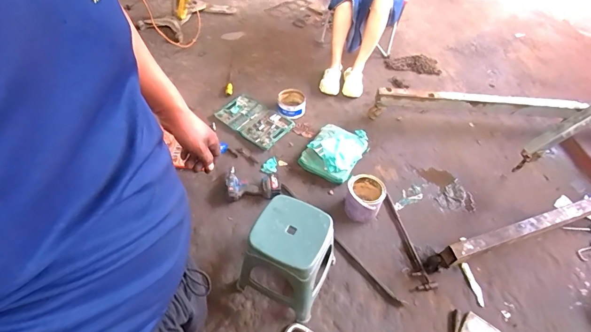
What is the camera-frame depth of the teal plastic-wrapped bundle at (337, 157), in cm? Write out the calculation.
Opposite edges: (362, 129), (327, 180)
Actual span across the line of sight ≈ 31.9 cm
Span in the image = √((362 - 327)² + (180 - 129)²) = 62 px
Focal length ≈ 360 px
Depth = focal length × actual span / span in the image = 360 × 31.9 / 62 = 185.2 cm
